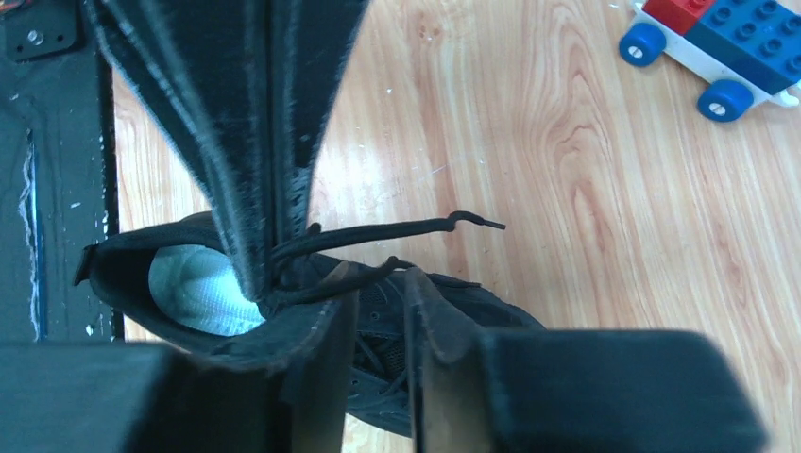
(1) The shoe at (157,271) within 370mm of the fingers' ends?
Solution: Yes.
